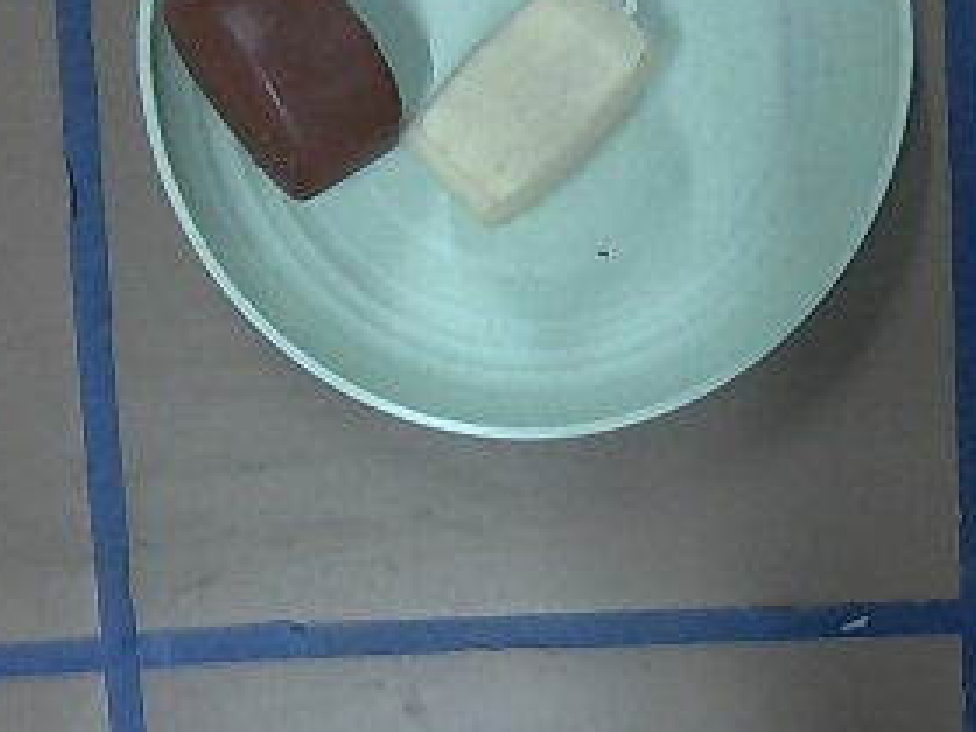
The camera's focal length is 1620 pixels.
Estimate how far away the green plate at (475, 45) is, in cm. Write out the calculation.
Actual span: about 19.9 cm
Edge pixels: (141, 45), (907, 45)
Span in the image = 907 - 141 = 766 px
Distance from the camera = focal length * actual span / span in the image = 1620 * 19.9 / 766 = 42.1 cm
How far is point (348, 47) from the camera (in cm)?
40.5
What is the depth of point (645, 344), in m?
0.442
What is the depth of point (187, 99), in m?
0.431
